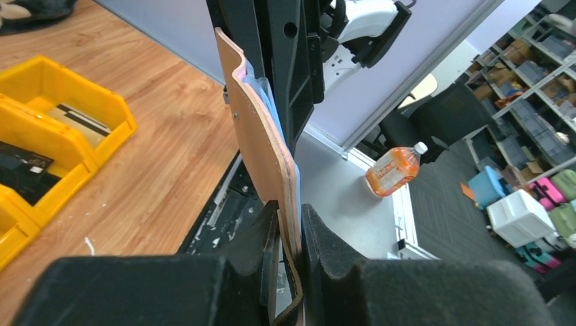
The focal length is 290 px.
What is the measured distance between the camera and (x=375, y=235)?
0.801 meters

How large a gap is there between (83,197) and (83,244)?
8.0 cm

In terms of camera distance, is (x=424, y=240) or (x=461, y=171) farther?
(x=461, y=171)

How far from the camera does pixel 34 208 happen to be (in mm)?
372

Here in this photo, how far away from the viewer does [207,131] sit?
69.3 centimetres

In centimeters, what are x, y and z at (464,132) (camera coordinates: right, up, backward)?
(133.4, 26.4, -226.2)

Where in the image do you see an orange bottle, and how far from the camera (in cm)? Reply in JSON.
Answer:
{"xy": [390, 170], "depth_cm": 85.3}

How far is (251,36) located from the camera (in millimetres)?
169

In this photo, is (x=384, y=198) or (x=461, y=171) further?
(x=461, y=171)

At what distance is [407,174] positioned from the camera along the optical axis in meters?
0.830

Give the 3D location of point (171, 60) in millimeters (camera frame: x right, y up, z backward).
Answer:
(-327, 285, -783)

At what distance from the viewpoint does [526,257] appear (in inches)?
126.16

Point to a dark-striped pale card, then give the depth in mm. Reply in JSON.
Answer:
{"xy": [77, 117], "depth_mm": 526}

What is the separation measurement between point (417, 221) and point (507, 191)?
5.636 ft

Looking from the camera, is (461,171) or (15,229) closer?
(15,229)

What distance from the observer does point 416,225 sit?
249.3 cm

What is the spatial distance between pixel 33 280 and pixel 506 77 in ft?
19.572

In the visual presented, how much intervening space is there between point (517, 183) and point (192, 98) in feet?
13.842

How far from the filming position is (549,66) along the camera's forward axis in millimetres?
4206
